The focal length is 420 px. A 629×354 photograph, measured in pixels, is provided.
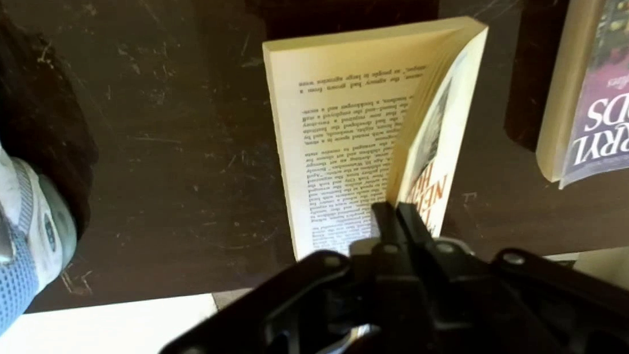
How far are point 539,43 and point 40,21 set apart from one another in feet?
0.903

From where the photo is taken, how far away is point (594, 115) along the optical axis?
23.4cm

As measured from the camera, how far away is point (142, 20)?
0.222 metres

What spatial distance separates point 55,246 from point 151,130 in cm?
10.0

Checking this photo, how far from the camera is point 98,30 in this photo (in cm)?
22.3

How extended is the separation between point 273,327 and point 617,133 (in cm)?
24.8

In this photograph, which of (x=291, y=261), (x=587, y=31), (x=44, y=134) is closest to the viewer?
(x=587, y=31)

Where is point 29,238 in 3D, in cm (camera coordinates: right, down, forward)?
(-16.9, 3.6, 25.2)

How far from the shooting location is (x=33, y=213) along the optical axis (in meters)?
0.255

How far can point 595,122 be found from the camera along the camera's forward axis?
0.237 metres

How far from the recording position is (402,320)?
8.8 centimetres

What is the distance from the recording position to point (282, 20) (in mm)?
227

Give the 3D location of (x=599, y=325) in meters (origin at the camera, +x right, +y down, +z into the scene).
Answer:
(0.069, 0.036, 0.100)

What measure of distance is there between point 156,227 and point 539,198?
0.286 m

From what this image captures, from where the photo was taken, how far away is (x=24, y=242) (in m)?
0.248

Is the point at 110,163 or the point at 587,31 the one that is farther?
the point at 110,163

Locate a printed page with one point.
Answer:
(346,159)
